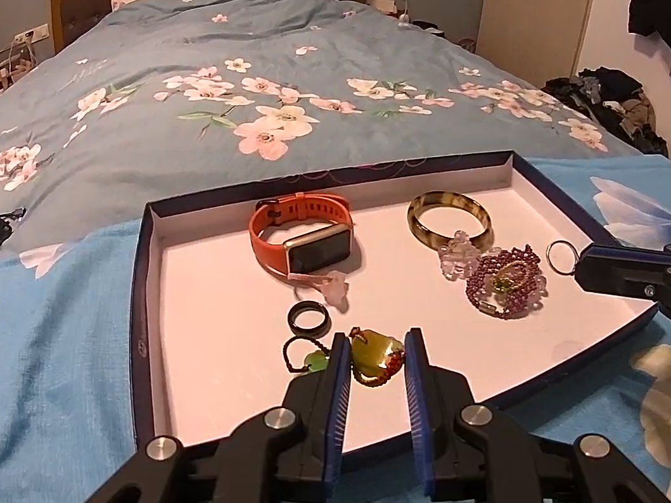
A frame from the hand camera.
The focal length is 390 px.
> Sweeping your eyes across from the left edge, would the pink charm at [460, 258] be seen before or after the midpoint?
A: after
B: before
A: after
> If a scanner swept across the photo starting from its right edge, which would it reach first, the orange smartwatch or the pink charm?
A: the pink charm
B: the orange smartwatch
A: the pink charm
